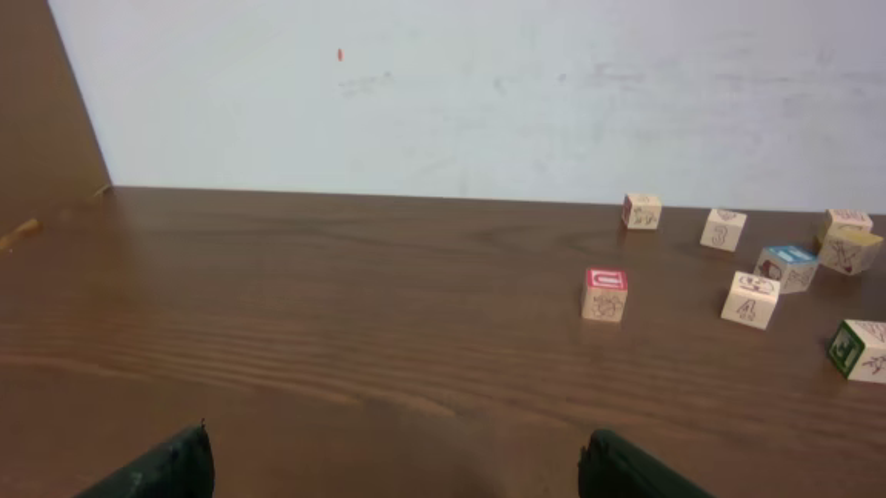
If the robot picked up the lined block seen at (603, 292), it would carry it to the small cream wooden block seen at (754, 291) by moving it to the right in the frame.
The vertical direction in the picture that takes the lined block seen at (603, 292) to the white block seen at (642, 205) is up.
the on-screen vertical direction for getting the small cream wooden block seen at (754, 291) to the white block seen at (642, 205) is up
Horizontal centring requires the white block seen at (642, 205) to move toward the left.
